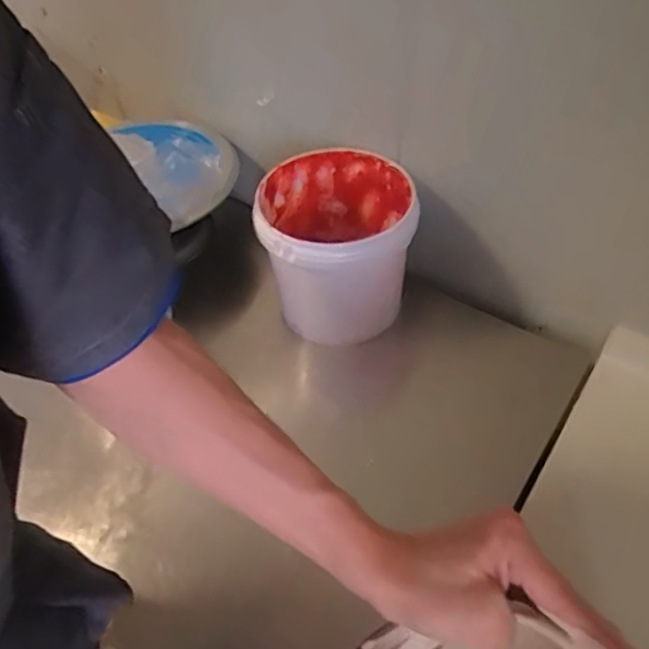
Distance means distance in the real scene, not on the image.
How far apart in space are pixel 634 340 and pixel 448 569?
0.524 m

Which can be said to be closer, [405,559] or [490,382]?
[405,559]

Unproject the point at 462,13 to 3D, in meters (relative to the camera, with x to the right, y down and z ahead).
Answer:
(0.147, -0.332, 0.627)

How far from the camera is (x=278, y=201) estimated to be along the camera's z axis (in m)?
0.813

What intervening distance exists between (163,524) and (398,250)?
1.365 feet

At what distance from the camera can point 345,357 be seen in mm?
833

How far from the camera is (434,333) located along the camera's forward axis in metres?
0.820

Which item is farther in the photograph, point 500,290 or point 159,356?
point 500,290

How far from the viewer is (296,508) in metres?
0.374

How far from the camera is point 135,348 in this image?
0.380 m

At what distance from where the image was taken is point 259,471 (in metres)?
0.378

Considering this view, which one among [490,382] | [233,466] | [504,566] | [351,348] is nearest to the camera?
[504,566]

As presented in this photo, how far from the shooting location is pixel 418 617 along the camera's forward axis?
34.7 cm

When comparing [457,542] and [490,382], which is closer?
[457,542]

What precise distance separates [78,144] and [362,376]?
1.856 feet

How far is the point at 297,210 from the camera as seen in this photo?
0.850 m

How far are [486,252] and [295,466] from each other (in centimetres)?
51.7

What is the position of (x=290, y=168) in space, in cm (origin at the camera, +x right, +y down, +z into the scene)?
(-4.6, -21.1, 81.0)

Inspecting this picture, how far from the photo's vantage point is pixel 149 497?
2.316 ft

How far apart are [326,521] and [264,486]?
4.3 cm

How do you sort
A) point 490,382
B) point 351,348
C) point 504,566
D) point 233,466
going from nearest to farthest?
1. point 504,566
2. point 233,466
3. point 490,382
4. point 351,348

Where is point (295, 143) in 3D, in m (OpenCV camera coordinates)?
(-0.044, -0.271, 0.894)

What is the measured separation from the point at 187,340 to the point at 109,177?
117mm
